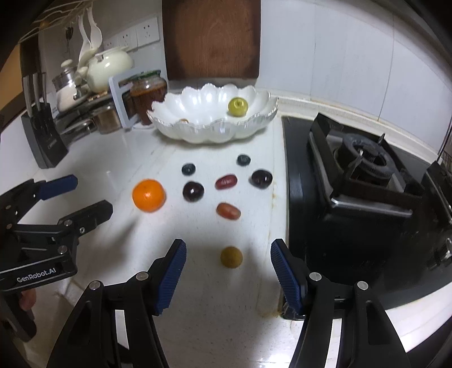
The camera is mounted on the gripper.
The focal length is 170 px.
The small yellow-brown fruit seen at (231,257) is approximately 2.2 centimeters in width.
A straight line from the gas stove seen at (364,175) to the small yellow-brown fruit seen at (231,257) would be 23.1 centimeters long.
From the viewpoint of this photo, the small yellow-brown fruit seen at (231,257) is 16.1 centimeters away.
